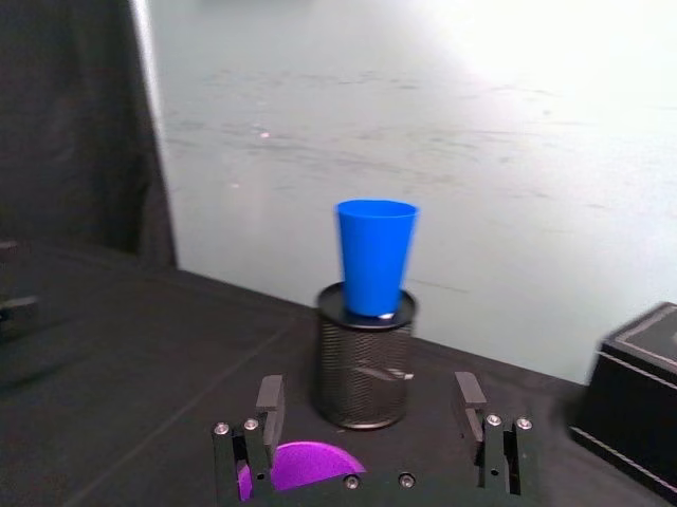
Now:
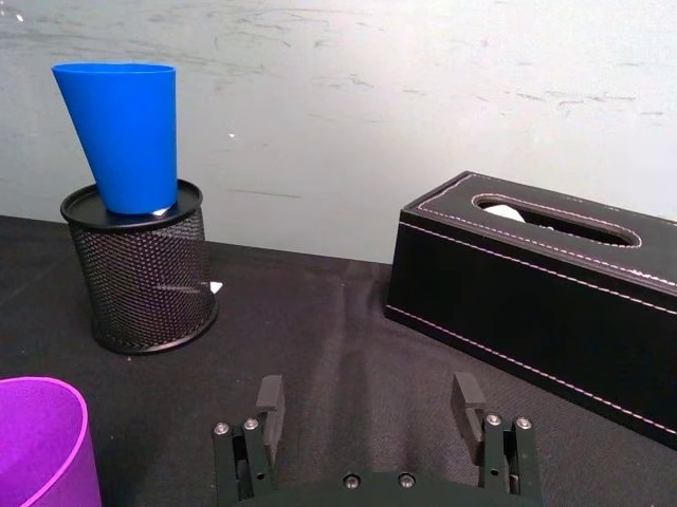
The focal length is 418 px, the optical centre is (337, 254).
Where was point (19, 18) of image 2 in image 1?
[265, 135]
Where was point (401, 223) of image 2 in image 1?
[601, 353]
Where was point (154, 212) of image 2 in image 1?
[380, 316]
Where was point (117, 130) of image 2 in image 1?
[371, 255]
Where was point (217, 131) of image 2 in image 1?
hidden
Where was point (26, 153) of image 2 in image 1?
[244, 232]
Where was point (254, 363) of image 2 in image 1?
[444, 459]
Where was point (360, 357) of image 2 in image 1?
[546, 476]
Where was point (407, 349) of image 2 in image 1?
[597, 480]
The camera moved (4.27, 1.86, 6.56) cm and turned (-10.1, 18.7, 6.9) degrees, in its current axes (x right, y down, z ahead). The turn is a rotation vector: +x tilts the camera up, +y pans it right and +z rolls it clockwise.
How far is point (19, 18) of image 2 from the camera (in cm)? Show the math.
Same point in image 1: (265, 135)
Lens distortion: small
Without the rotation = (265, 135) rotated by (10.1, -18.7, -6.9) degrees = (75, 48)
Disparity in x = 75 - 19 = 56 px
Pixels from centre = 75 - 337 = -262 px
Depth = (focal length × move right - pixels from centre × move ahead) / disparity = (418 × 4.27 - (-262) × 6.56) / 56 = (1784.86 - (-1718.72)) / 56 = 3503.58 / 56 = 62.6 cm
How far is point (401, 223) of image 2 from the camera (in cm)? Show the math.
Same point in image 1: (601, 353)
Lens distortion: small
Without the rotation = (601, 353) rotated by (10.1, -18.7, -6.9) degrees = (439, 249)
Disparity in x = 439 - 401 = 38 px
Pixels from centre = 439 - 337 = 102 px
Depth = (focal length × move right - pixels from centre × move ahead) / disparity = (418 × 4.27 - 102 × 6.56) / 38 = (1784.86 - 669.12) / 38 = 1115.74 / 38 = 29.4 cm
